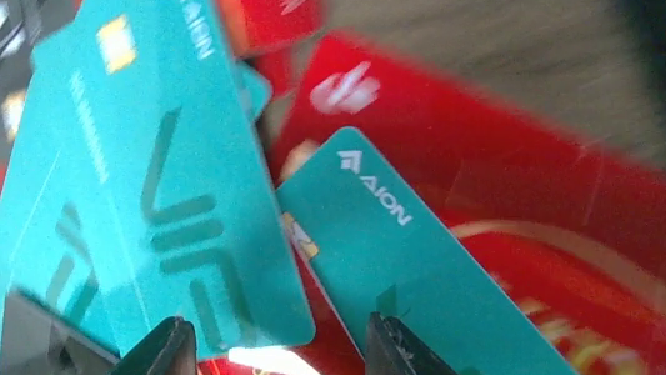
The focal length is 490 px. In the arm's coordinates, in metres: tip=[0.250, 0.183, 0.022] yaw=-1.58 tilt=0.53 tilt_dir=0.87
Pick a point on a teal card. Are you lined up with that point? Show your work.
Teal card: pixel (164, 208)
Where the gripper would land: (297, 329)
Gap right in the picture ≈ -0.033 m
Gap up in the picture ≈ 0.024 m
Picture right, in the arm's axes = (cos(yaw), sin(yaw)) = (cos(-1.58), sin(-1.58)) = (-0.009, -1.000)
Picture up, in the arm's axes = (-sin(yaw), cos(yaw)) = (1.000, -0.009)
Move = gap right * picture right + gap up * picture up = -0.033 * (-0.009, -1.000) + 0.024 * (1.000, -0.009) = (0.024, 0.033) m
Target = tip + move = (0.250, 0.183) + (0.024, 0.033) = (0.274, 0.216) m
Distance to move = sqrt(0.024^2 + 0.033^2) = 0.041 m
Lined up (within 0.02 m)? 0.041 >= 0.02, so no
